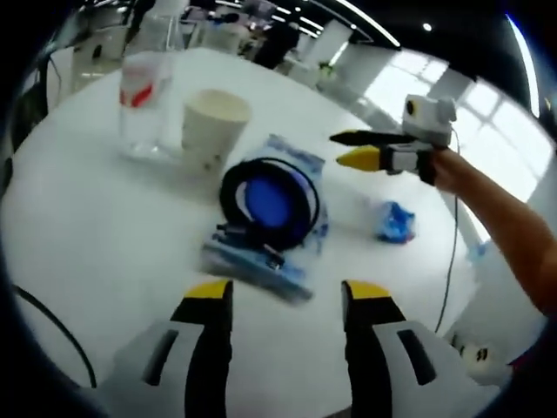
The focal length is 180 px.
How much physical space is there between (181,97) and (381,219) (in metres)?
0.441

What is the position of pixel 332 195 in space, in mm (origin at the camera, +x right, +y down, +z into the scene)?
(75, -15, 290)

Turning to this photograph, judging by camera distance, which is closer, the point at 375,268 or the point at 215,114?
the point at 215,114

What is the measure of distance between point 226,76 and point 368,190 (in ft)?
1.689

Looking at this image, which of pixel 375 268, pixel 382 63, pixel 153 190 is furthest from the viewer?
pixel 382 63

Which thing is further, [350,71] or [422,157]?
[350,71]

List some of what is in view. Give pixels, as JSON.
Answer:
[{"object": "white table", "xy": [78, 252]}]

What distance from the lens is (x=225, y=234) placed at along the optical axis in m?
0.141

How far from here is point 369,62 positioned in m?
3.477

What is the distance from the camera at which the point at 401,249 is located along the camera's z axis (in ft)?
1.006

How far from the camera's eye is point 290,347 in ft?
0.398

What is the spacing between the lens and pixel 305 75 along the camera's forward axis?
2.382 m

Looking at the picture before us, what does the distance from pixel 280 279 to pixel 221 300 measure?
7.3 centimetres

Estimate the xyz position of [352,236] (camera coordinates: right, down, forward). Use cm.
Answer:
(9.7, 4.6, 25.3)

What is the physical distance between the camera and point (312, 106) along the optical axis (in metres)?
0.617

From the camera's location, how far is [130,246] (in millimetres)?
106

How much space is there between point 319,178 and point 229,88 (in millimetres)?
333

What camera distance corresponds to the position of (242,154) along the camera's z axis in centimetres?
24.2
